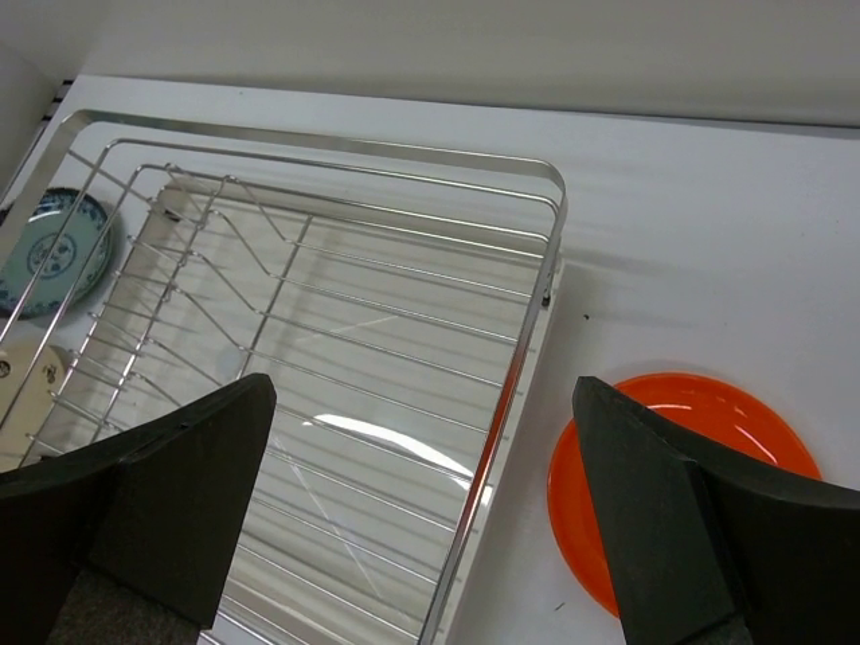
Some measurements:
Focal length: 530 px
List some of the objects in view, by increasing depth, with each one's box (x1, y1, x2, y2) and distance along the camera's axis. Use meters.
- orange plate: [548, 372, 821, 615], 0.317 m
- metal dish rack: [9, 113, 566, 644], 0.399 m
- beige plate: [0, 340, 66, 472], 0.504 m
- blue patterned bowl: [0, 188, 113, 318], 0.554 m

